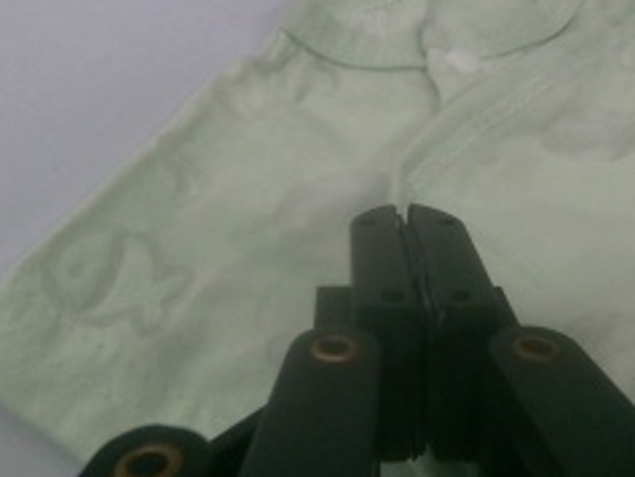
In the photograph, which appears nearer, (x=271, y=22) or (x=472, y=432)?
(x=472, y=432)

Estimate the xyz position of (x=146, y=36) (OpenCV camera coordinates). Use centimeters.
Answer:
(-4.4, -5.3, 15.1)

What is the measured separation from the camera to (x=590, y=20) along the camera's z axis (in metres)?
0.16

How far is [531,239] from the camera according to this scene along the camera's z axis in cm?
10.1

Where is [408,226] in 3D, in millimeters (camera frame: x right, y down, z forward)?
(16, -2, 99)

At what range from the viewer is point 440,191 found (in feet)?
0.37

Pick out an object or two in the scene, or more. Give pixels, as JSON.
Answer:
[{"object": "garment", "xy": [247, 194]}]

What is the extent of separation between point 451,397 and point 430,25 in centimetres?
11.0

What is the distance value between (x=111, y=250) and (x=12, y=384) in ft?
0.10

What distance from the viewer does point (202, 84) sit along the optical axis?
14.4 cm

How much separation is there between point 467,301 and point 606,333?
0.03 metres

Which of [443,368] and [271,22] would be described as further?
[271,22]

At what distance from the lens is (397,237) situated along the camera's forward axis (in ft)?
0.31

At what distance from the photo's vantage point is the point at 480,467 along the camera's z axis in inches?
3.03

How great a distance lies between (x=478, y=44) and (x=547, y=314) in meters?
0.08

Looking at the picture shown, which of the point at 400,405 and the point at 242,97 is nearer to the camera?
the point at 400,405

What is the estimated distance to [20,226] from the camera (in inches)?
4.85

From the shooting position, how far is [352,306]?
8.0 centimetres
